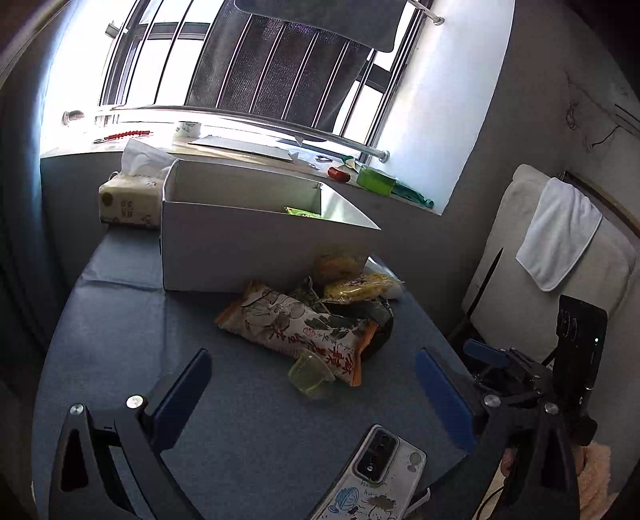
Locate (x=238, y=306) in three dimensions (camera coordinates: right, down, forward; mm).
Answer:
(-83, 32, 258)

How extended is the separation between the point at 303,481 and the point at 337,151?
3.779 ft

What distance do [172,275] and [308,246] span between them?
0.572 ft

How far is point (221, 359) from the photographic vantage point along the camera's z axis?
22.7cm

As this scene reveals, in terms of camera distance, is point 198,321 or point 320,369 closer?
point 320,369

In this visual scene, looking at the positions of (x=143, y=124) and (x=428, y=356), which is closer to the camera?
(x=428, y=356)

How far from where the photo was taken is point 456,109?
0.614 m

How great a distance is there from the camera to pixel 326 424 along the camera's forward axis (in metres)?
0.205

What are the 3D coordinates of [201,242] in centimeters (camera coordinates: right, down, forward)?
(-12.6, -3.8, 25.0)

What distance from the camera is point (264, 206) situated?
1.483ft

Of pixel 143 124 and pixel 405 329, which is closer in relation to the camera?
pixel 405 329

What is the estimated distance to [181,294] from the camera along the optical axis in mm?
275

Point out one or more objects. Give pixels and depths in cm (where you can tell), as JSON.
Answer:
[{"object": "yellow packet", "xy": [360, 286], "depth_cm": 27.2}, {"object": "blue table", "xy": [247, 432], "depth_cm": 17.6}, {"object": "tissue pack", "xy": [127, 200], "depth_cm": 31.2}, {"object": "phone", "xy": [372, 480], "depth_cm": 15.5}, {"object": "orange-and-white printed bag", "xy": [295, 324], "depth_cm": 24.3}, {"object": "green packet", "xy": [301, 212]}]

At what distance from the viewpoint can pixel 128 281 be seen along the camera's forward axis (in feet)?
0.834

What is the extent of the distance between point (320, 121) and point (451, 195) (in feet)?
1.865

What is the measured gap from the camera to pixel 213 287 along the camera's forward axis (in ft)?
0.964

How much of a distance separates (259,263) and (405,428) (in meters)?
0.260

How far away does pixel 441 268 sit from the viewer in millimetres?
885
